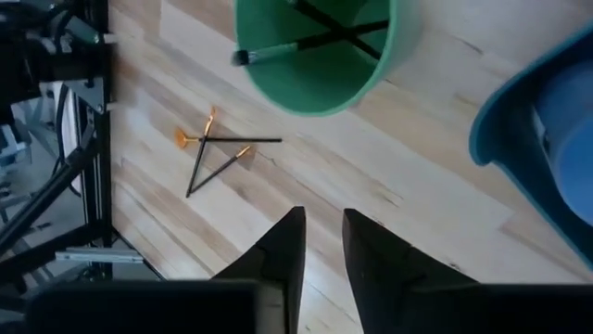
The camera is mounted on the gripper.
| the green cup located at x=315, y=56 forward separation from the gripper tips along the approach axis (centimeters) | 10.8 |
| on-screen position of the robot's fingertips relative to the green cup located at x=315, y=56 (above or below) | below |
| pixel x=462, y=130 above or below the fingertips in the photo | above |
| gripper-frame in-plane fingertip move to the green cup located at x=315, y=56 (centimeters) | right 0.1, then up 5.6 |
